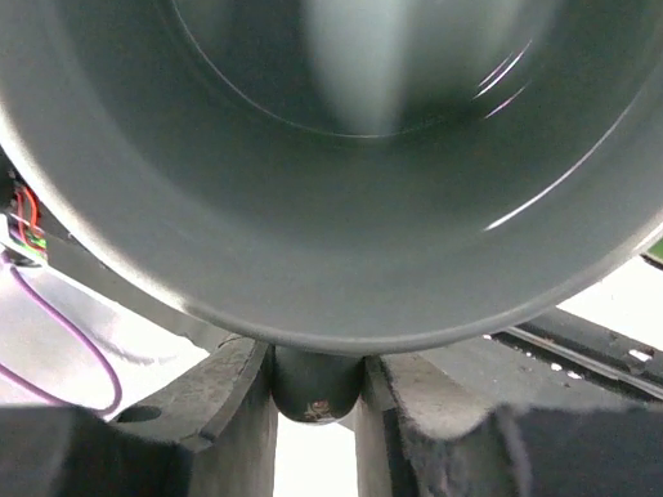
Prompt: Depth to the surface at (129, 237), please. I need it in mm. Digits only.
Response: 87

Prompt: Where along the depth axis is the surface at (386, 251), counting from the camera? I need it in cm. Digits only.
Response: 10.2

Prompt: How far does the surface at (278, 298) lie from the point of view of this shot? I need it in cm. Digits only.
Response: 9.2

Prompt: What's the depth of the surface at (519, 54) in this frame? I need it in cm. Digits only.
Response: 12.1

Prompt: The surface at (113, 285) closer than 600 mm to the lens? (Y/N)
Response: Y.

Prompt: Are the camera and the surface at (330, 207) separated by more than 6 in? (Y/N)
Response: N.

